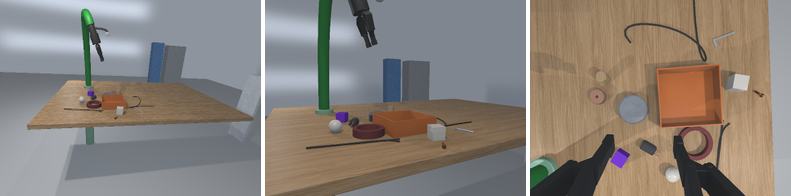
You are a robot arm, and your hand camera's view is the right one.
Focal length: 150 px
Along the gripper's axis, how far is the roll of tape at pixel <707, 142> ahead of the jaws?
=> 24.6 cm more.
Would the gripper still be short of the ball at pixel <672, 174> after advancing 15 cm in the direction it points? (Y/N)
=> Y
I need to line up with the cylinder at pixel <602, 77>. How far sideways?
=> My estimate is 13.2 cm to the left.
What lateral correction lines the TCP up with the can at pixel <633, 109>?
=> My estimate is 4.8 cm to the left.
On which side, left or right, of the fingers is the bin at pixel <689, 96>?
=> Right, judging by the image.
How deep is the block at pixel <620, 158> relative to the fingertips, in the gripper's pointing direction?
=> 21.8 cm or so.
